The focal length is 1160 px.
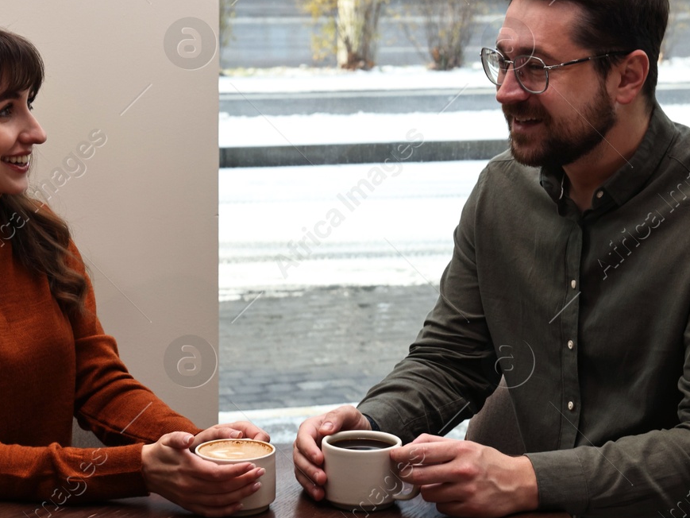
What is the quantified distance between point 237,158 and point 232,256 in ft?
0.75

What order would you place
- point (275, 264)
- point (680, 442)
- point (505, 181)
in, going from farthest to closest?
point (275, 264), point (505, 181), point (680, 442)

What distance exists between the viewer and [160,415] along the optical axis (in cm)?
195

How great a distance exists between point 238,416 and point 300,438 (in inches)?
42.9

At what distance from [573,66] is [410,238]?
1.01m

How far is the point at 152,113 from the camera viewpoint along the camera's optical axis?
2305mm

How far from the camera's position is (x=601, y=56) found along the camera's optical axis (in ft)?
6.15

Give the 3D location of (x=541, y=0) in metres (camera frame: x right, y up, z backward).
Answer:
(0.32, 0.42, -1.88)

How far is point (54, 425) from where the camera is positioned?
1931 mm

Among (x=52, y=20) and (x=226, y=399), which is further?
(x=226, y=399)

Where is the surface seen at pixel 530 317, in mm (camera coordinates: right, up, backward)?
(320, -100, -2003)

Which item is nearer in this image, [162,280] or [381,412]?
[381,412]

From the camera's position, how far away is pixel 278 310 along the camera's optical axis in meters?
2.77

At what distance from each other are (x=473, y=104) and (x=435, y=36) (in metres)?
0.19

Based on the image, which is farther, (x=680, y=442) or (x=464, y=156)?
(x=464, y=156)

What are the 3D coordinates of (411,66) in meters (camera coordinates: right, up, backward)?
(0.16, 0.46, -2.72)

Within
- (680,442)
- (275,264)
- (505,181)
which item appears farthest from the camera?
(275,264)

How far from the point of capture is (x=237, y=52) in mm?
2593

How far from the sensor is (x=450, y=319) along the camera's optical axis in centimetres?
212

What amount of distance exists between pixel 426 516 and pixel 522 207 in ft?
2.19

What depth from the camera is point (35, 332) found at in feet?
6.14

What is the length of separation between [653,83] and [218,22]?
2.90ft

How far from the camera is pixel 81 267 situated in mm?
2017
